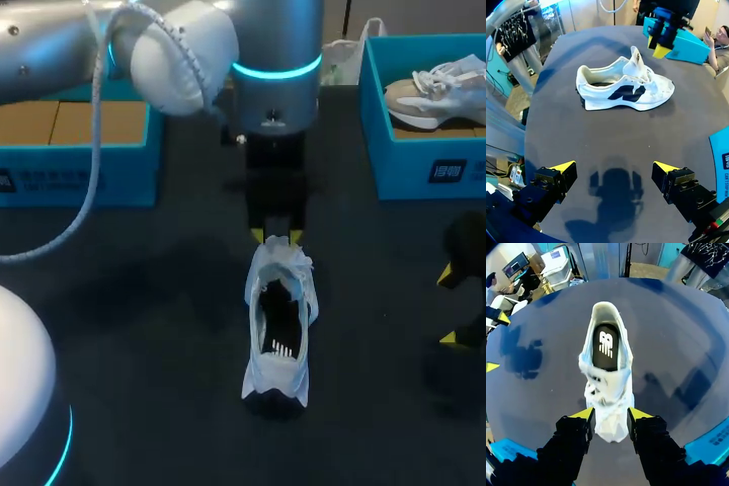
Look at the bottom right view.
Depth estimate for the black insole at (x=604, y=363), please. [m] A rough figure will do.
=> About 0.23 m.
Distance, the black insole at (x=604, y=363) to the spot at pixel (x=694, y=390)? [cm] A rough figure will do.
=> About 28 cm.
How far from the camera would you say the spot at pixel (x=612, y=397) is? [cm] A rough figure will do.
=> About 16 cm.
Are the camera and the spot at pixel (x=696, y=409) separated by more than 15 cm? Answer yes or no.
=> Yes.
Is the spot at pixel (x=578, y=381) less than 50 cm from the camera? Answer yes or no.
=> Yes.
